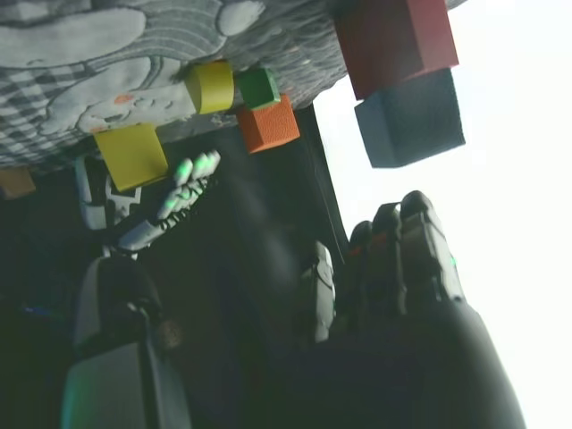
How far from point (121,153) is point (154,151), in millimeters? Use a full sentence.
As the crow flies, point (154,151) to point (121,153) is 31 millimeters.
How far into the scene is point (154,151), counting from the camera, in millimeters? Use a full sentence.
Point (154,151) lies at roughly 305 millimeters from the camera.
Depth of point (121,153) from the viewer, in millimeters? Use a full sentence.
The image puts point (121,153) at a depth of 289 millimeters.
